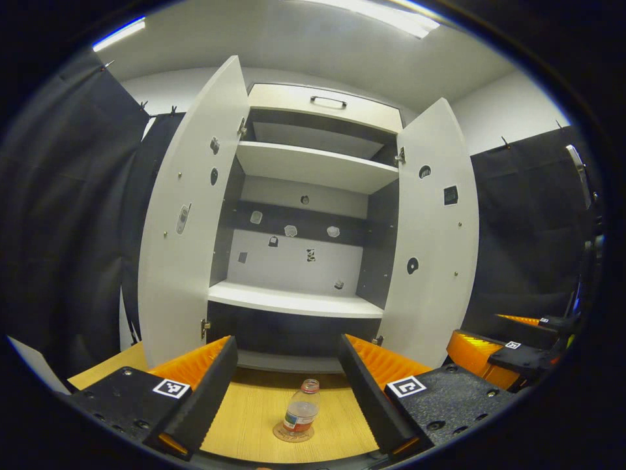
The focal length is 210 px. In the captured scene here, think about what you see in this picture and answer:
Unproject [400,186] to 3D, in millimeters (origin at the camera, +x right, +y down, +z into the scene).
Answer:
(256, -158, 553)

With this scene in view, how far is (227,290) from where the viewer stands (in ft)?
1.723

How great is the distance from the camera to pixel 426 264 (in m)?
0.388

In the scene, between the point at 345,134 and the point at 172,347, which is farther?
the point at 345,134

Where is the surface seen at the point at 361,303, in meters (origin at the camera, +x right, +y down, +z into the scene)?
(0.153, 0.237, 0.597)

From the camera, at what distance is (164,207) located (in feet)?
0.729

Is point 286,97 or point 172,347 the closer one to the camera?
point 172,347

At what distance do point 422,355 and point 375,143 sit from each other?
2.358 ft

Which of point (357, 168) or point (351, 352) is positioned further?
point (357, 168)

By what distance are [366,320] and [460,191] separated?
0.483 metres

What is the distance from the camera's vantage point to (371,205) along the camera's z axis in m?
0.769

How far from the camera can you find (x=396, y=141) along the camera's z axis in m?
0.578

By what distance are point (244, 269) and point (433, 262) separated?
23.82 inches

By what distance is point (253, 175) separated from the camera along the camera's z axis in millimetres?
746

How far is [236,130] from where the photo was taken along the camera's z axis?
44.7cm

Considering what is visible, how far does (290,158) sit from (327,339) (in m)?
0.700

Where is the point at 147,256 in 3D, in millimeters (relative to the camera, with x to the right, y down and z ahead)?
(-201, 29, 194)

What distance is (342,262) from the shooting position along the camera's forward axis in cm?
77.0

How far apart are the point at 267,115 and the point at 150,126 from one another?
0.981 meters

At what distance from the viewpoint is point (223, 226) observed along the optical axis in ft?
1.867

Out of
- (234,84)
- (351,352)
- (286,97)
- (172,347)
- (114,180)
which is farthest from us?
(114,180)

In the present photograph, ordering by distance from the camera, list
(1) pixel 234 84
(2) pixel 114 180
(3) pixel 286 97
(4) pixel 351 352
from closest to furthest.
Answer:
(4) pixel 351 352, (1) pixel 234 84, (3) pixel 286 97, (2) pixel 114 180

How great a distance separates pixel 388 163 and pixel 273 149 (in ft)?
1.227
